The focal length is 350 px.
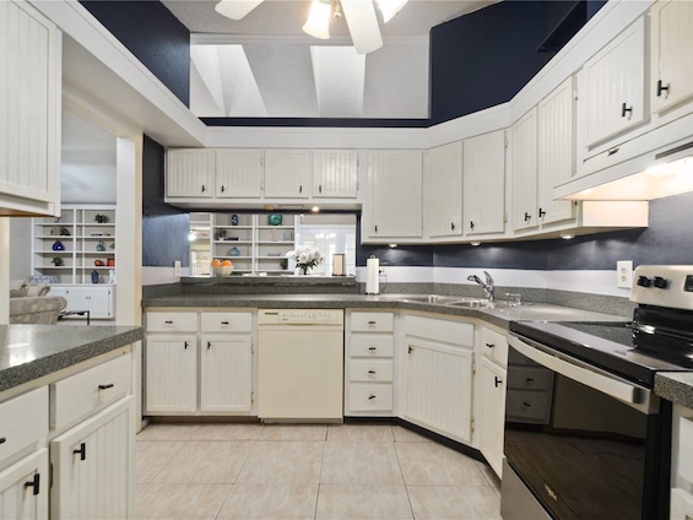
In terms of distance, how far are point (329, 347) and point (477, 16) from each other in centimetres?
284

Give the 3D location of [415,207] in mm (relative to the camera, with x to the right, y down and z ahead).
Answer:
(567, -428, 2874)

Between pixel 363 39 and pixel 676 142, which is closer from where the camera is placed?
pixel 676 142

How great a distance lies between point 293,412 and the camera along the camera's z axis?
2579 millimetres

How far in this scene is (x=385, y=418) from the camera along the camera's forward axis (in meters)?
2.63

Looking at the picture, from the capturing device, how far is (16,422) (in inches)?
33.3

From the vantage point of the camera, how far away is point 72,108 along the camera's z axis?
6.75 feet

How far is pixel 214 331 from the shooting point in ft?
8.48

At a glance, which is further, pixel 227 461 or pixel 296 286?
pixel 296 286

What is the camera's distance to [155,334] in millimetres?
2584

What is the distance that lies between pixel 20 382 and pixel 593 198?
2136 mm

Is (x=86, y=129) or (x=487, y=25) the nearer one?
(x=487, y=25)

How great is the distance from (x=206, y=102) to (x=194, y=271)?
2852mm

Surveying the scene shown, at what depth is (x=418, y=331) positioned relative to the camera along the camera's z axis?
2.43m

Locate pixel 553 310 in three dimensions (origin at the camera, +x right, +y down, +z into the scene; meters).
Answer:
(1.23, 0.30, 2.05)

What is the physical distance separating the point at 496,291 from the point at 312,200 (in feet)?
5.37

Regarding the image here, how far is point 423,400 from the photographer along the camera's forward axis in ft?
7.87

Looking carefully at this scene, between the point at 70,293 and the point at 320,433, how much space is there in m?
6.88

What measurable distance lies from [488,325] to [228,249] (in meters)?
2.31

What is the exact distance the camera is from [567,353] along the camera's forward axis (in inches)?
46.2

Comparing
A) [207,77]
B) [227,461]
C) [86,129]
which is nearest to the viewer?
[227,461]

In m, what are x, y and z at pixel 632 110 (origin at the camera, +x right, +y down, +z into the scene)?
(1.11, -0.58, 1.34)

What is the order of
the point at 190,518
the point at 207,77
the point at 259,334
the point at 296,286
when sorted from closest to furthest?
the point at 190,518, the point at 259,334, the point at 296,286, the point at 207,77
